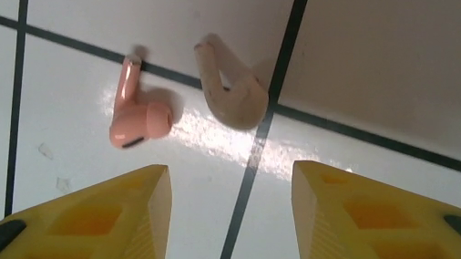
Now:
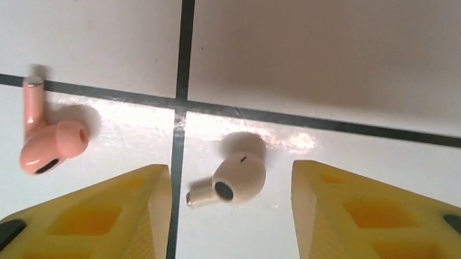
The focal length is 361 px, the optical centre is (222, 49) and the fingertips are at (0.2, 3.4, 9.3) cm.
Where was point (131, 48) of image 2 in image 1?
[232, 43]
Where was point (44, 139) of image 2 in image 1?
[135, 116]
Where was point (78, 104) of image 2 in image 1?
[169, 89]
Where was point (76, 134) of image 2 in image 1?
[164, 117]
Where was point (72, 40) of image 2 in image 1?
[176, 27]
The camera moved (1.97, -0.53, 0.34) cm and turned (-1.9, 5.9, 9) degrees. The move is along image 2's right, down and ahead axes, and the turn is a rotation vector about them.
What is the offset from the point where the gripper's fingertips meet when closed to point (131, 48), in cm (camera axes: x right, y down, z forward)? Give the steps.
Match in image 1: (232, 43)
Lens distortion: small
With the camera's turn undone = (232, 43) rotated by (1.9, -5.9, -9) degrees = (193, 32)
Disparity in x = 193 - 131 = 62 px
Pixels from centre = 193 - 222 = -29 px
Depth = (focal length · move right - pixels from centre · move ahead) / disparity = (361 · 1.97 - (-29) · 0.34) / 62 = (711.17 - (-9.86)) / 62 = 721.03 / 62 = 11.6 cm
Right of the camera = (x - centre x) · depth / focal length = (131 - 222) · 11.6 / 361 = -2.9 cm
Down from the camera = (y - centre y) · depth / focal length = (48 - 49) · 11.6 / 361 = 0.0 cm
From the fingertips = (right, down, depth) - fingertips = (-2.9, 0.0, 11.6) - (0.2, 3.4, 9.3) = (-3.1, -3.4, 2.3) cm
Between the fingers? no
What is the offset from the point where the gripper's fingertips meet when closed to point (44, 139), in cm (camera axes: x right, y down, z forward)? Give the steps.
Match in image 1: (135, 116)
Lens distortion: small
With the camera's turn undone = (135, 116) rotated by (1.9, -5.9, -9) degrees = (106, 121)
Disparity in x = 106 - 44 = 62 px
Pixels from centre = 106 - 222 = -116 px
Depth = (focal length · move right - pixels from centre · move ahead) / disparity = (361 · 1.97 - (-116) · 0.34) / 62 = (711.17 - (-39.44)) / 62 = 750.61 / 62 = 12.1 cm
Right of the camera = (x - centre x) · depth / focal length = (44 - 222) · 12.1 / 361 = -6.0 cm
Down from the camera = (y - centre y) · depth / focal length = (139 - 49) · 12.1 / 361 = 3.0 cm
From the fingertips = (right, down, depth) - fingertips = (-6.0, 3.0, 12.1) - (0.2, 3.4, 9.3) = (-6.2, -0.4, 2.8) cm
Between the fingers? no
